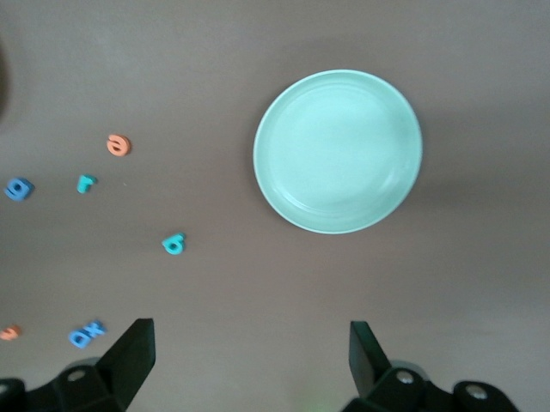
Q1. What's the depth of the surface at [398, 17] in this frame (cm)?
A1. Roughly 36.1 centimetres.

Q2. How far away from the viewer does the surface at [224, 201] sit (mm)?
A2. It's about 448 millimetres away.

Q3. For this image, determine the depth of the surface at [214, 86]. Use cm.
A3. About 39.5 centimetres.

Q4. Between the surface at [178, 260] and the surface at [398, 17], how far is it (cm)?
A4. Close to 41.7 centimetres.

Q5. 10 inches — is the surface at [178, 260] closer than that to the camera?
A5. No

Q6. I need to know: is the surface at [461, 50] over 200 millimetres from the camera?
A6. Yes

